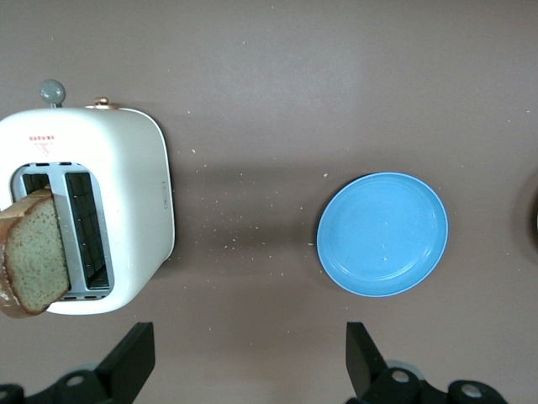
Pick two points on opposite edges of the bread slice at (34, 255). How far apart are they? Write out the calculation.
True size ≈ 11.6 cm
Edges: (34, 192), (34, 314)
Apparent size = 314 - 192 = 122 px
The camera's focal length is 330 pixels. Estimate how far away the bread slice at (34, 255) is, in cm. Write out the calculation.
Depth = focal length · true size / apparent size = 330 · 11.6 / 122 = 31.4 cm
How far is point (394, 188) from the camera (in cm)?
48.3
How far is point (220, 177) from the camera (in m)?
0.48
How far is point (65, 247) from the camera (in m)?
0.34
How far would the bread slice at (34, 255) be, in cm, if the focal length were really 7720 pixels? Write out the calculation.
Depth = focal length · true size / apparent size = 7720 · 11.6 / 122 = 734.0 cm
